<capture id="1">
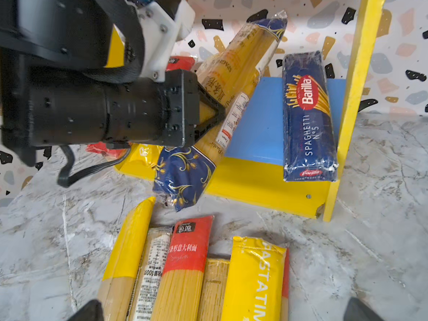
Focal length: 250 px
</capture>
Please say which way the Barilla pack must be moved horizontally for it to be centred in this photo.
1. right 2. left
2.
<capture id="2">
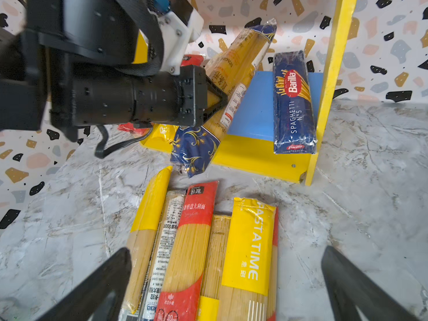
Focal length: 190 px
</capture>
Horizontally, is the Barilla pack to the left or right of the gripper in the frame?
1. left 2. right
2.
